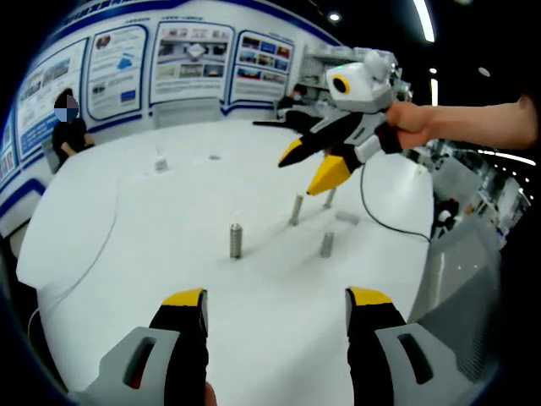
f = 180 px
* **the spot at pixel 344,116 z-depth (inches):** 8.1
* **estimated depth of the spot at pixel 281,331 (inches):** 6.5
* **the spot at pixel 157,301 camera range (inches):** 6.4
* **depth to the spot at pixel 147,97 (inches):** 51.0
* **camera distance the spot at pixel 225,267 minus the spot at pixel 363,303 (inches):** 5.7
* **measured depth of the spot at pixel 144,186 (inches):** 13.3
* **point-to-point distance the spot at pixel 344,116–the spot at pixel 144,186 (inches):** 16.8
